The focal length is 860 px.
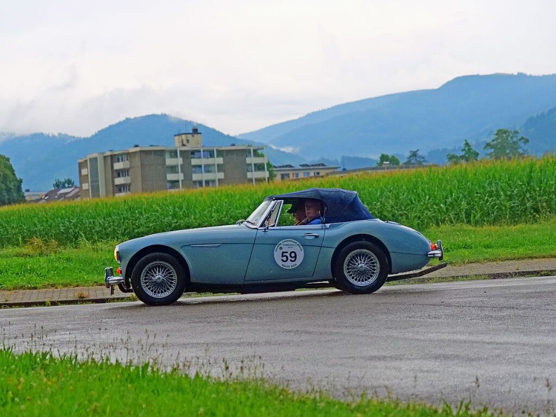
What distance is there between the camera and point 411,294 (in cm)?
1196

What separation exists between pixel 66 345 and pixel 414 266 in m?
5.67

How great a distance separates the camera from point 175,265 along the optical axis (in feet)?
39.1

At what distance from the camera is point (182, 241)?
1199cm

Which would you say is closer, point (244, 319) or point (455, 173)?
point (244, 319)

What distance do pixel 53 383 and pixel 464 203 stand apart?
66.8ft

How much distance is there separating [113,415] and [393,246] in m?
7.69

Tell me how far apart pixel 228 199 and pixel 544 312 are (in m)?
22.2

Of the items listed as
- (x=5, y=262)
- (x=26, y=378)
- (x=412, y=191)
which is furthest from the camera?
(x=412, y=191)

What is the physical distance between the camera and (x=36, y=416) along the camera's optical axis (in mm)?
5051

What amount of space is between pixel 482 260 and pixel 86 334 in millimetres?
9478

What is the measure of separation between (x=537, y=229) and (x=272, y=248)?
11.2m

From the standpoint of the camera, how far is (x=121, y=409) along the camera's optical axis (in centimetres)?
522

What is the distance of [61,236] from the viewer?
3002 cm

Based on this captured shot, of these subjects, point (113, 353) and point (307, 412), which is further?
point (113, 353)

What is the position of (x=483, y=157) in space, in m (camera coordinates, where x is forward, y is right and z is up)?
(30.86, 7.40, 1.81)

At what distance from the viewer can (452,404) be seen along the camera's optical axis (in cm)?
552

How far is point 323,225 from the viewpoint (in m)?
12.4

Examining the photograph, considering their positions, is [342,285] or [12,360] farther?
[342,285]

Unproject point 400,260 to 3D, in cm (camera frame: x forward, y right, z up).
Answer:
(1235, 176, -75)

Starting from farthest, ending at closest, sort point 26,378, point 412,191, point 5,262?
point 412,191 → point 5,262 → point 26,378

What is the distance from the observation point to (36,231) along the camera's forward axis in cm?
3031

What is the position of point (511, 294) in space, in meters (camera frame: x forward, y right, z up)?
(11.15, 3.02, -1.11)
